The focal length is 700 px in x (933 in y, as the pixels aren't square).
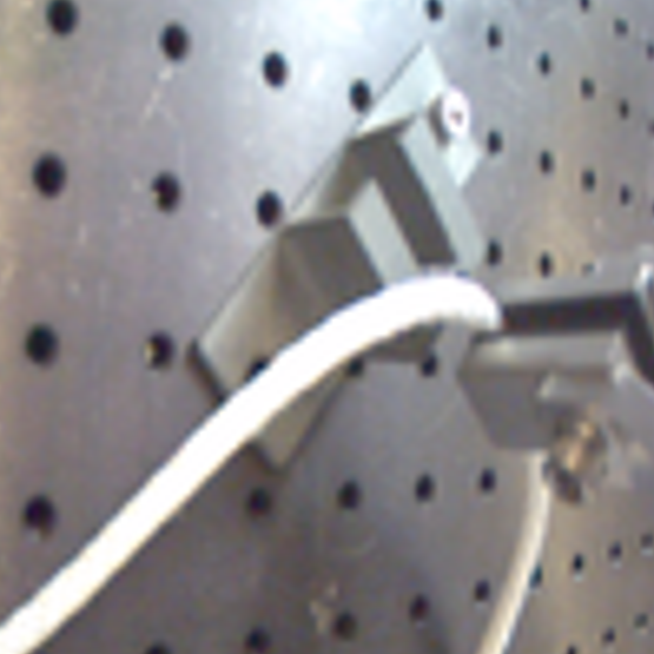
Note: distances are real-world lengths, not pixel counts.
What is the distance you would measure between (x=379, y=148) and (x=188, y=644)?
3.62 inches

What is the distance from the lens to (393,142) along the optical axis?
0.145 meters

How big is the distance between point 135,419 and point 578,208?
6.21 inches

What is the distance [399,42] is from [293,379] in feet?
0.285

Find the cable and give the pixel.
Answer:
[194,465]

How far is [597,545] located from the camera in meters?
0.233

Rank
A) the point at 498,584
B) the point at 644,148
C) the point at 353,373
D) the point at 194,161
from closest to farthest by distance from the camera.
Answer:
1. the point at 194,161
2. the point at 353,373
3. the point at 498,584
4. the point at 644,148

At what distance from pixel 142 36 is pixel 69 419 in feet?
0.200

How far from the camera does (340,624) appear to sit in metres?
0.174

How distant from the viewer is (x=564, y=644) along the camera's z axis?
223mm

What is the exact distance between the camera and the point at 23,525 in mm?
124

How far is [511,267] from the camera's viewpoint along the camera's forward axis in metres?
0.204

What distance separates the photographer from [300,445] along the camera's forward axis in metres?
0.161

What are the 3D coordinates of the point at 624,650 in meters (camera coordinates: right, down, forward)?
(0.118, 0.096, 0.247)

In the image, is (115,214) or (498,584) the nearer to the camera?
(115,214)

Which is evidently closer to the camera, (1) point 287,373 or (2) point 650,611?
(1) point 287,373

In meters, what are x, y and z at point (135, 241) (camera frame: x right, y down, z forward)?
(-0.039, -0.013, 0.138)

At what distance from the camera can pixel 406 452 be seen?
0.588 ft
